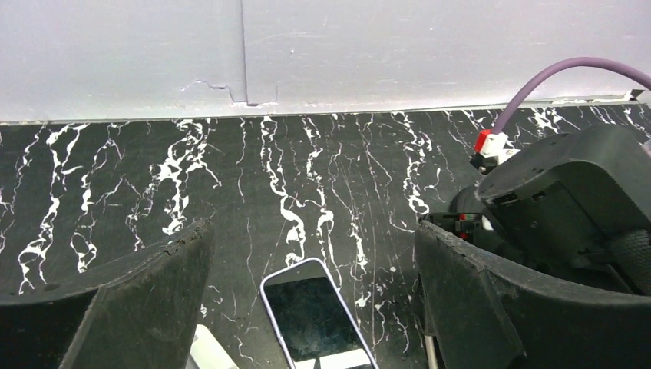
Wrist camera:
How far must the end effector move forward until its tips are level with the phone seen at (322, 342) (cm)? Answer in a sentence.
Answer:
The forward offset of the phone seen at (322, 342) from the gripper's fingertips along the gripper's pointing direction is 1.0 cm.
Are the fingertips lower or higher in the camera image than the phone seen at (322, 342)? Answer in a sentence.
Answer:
In the camera image, the fingertips appear higher than the phone seen at (322, 342).
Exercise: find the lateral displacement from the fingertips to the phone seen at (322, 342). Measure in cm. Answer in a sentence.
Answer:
Laterally, the phone seen at (322, 342) lies away from the gripper tips by 0.5 cm to the right.
